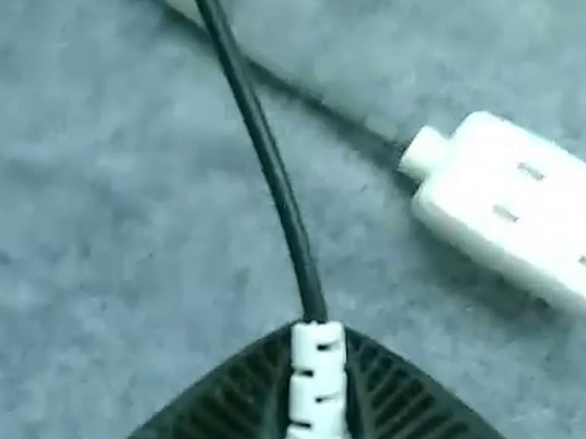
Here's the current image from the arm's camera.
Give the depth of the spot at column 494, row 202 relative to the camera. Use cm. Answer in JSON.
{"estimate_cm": 14.5}
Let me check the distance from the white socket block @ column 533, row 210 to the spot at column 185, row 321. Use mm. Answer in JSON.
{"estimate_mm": 81}
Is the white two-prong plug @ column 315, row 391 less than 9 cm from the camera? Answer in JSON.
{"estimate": false}
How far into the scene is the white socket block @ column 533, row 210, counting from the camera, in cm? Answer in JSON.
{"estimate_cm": 14.5}
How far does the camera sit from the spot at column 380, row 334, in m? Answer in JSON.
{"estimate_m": 0.160}
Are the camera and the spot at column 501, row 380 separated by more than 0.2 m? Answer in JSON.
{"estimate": false}
